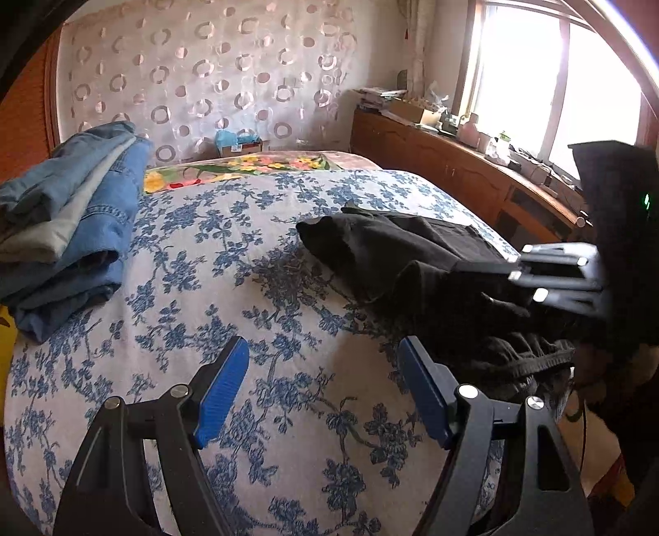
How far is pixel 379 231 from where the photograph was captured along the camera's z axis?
214 mm

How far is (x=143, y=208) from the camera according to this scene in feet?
0.938

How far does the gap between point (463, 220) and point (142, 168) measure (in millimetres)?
470

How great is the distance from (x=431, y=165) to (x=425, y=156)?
0.080 m

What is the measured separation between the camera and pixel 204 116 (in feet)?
4.653

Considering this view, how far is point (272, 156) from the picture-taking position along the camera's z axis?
1196 millimetres

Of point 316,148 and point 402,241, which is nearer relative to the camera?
point 402,241

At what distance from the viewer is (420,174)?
1479 millimetres

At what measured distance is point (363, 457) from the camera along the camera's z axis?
0.393 ft

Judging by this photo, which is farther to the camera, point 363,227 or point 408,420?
point 363,227

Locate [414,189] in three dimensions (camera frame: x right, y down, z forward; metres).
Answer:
(0.164, -0.158, 0.418)

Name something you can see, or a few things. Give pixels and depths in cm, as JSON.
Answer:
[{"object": "small box", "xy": [239, 149], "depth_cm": 149.9}, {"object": "circle-patterned curtain", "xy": [205, 74], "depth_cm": 120.0}, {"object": "wooden sideboard", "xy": [453, 169], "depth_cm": 124.7}, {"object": "flowered bedspread", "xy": [205, 256], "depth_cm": 22.7}]

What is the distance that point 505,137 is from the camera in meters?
1.071

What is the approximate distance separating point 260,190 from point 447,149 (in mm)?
1371

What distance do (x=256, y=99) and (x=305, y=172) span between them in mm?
1641

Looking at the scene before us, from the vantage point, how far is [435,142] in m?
1.292

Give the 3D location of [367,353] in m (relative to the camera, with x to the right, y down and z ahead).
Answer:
(0.032, 0.053, 0.174)
